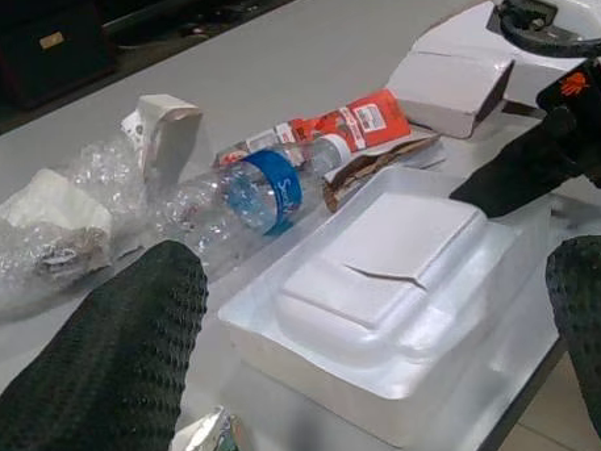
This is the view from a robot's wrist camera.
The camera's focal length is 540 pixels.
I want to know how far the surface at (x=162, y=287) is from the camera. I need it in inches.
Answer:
Depth: 3.2 inches.
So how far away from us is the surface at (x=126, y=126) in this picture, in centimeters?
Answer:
I'd say 39.0 centimeters.
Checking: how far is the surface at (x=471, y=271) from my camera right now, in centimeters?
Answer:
The camera is 24.0 centimeters from the surface at (x=471, y=271).
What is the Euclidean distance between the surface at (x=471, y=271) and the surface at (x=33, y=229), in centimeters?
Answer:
The distance is about 25.7 centimeters.
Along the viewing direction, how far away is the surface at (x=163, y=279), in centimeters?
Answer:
It's about 8.1 centimeters away.
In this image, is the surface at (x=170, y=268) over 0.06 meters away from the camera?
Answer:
Yes
